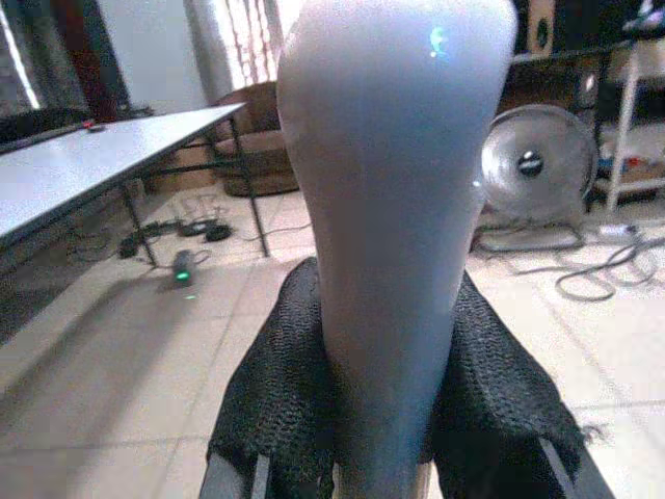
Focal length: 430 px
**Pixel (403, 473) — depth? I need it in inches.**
It's about 2.7in away.

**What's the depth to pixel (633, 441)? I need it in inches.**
Pixel (633, 441) sits about 32.7in away.

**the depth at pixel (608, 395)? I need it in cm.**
That's 92.0cm.

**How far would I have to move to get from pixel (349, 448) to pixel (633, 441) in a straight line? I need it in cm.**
Just about 102.2cm.

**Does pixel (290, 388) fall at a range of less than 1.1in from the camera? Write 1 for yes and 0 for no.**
0

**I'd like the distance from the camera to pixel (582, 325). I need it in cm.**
It's about 110.8cm away.

